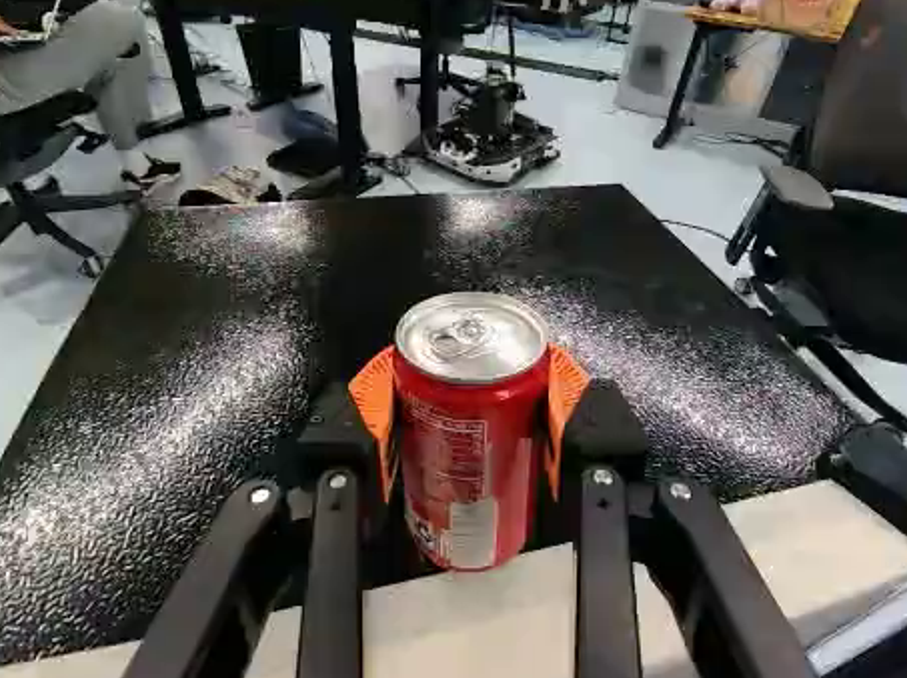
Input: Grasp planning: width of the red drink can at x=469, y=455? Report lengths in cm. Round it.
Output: Around 5 centimetres
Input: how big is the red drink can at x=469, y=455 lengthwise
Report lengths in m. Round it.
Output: Around 0.11 metres
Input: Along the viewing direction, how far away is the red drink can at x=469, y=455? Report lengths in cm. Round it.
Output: Around 17 centimetres
